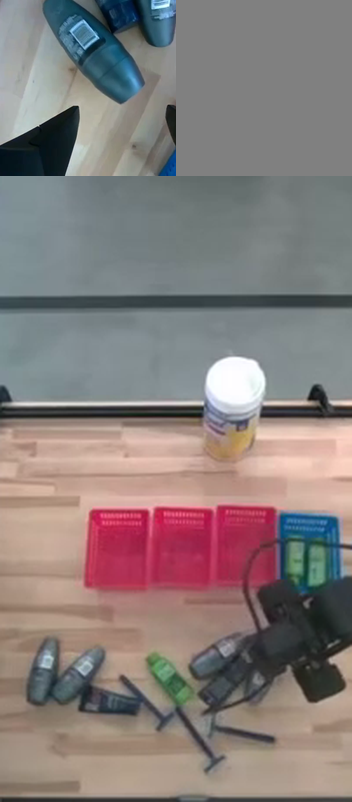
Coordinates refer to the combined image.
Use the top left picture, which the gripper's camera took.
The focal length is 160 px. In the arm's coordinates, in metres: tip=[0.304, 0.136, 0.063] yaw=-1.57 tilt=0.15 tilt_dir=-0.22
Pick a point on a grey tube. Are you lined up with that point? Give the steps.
Grey tube: at (93, 49)
Going straight down, the gripper lands at: (121, 99)
Gap right in the picture ≈ -0.024 m
Gap up in the picture ≈ 0.044 m
Picture right, in the arm's axes = (cos(yaw), sin(yaw)) = (cos(-1.57), sin(-1.57)) = (0.001, -1.000)
Picture up, in the arm's axes = (-sin(yaw), cos(yaw)) = (1.000, 0.001)
Move = gap right × picture right + gap up × picture up = -0.024 × (0.001, -1.000) + 0.044 × (1.000, 0.001) = (0.044, 0.024) m
Goal = tip + move = (0.304, 0.136) + (0.044, 0.024) = (0.348, 0.160) m
Length of the move = √(0.044² + 0.024²) = 0.050 m
Lined up (within 0.02 m)? 0.050 ≥ 0.02, so no
